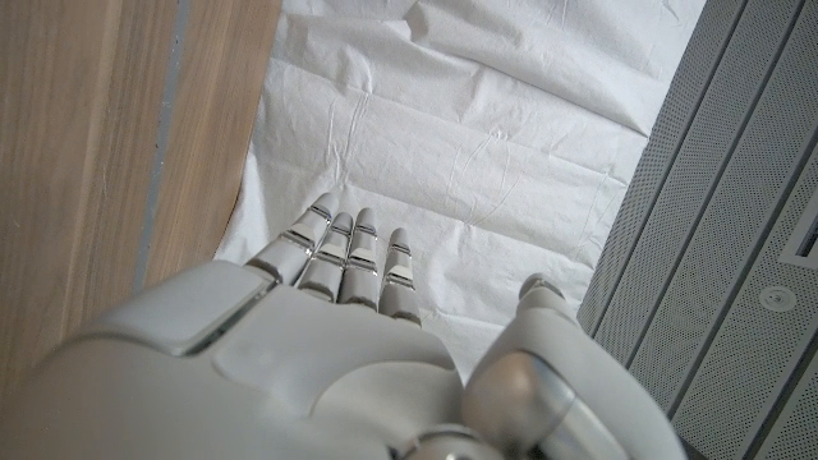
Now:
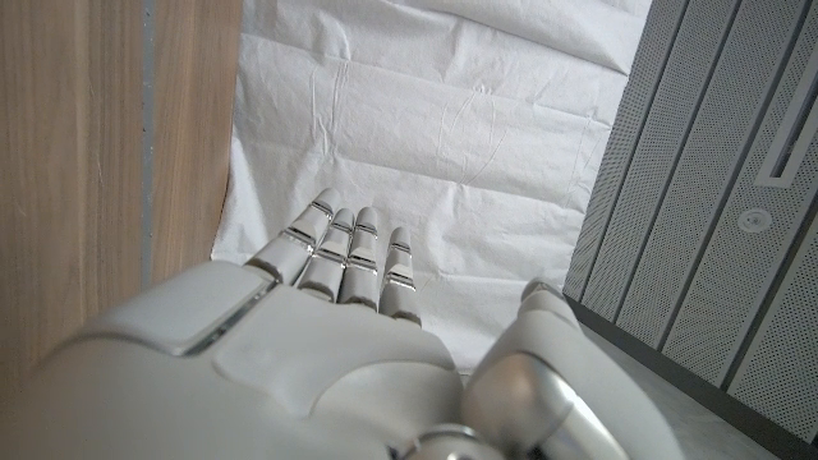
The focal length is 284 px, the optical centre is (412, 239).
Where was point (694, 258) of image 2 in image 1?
[710, 328]
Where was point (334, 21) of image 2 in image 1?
[360, 56]
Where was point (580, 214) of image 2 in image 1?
[590, 269]
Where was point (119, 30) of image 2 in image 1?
[144, 55]
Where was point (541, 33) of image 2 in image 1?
[562, 88]
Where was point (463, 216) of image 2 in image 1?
[467, 256]
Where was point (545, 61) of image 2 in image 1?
[564, 115]
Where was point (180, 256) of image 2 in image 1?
[177, 266]
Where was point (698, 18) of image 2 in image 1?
[725, 85]
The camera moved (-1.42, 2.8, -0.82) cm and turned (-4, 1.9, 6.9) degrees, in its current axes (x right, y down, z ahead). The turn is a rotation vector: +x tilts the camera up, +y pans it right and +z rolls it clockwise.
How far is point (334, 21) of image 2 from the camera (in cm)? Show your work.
Match in image 1: (360, 56)
Lens distortion: small, but non-square pixels can throw off triangulation
Depth by eye: about 54.1 cm
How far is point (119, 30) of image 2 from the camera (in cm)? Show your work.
Match in image 1: (144, 55)
Lens distortion: small, but non-square pixels can throw off triangulation
Depth by eye: about 24.6 cm
